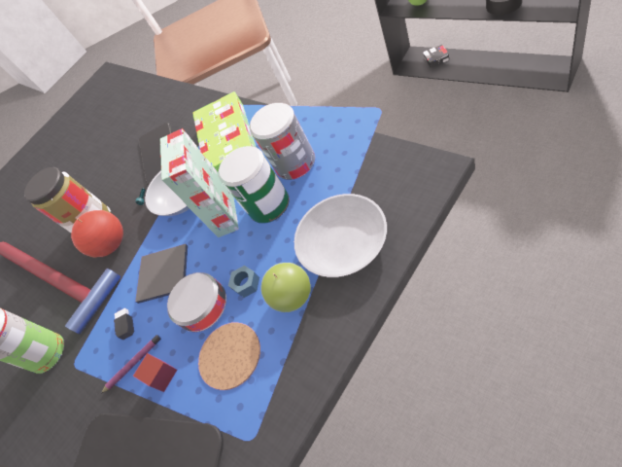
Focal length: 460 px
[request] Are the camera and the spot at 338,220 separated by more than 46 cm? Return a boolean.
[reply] True
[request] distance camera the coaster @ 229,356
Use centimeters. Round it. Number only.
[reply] 65
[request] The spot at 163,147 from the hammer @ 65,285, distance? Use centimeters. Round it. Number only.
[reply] 32
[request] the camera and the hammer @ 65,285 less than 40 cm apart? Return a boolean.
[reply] False
